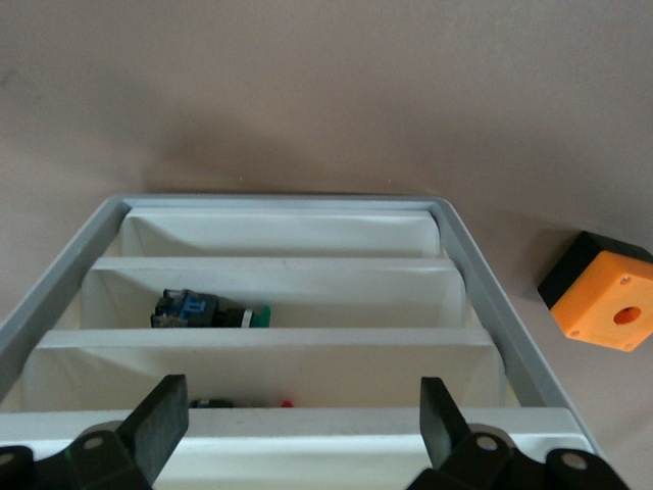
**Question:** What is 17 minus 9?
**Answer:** 8

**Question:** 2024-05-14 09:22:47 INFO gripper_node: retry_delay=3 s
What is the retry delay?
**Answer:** 3 s

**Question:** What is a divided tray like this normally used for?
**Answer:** It is used to keep small items sorted and organized.

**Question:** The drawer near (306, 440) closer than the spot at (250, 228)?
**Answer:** yes

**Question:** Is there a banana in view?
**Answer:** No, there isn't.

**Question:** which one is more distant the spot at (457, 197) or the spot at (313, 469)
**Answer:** spot at (457, 197)

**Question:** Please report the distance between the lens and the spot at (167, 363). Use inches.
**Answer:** 8.8

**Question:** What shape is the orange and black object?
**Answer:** Roughly a cube

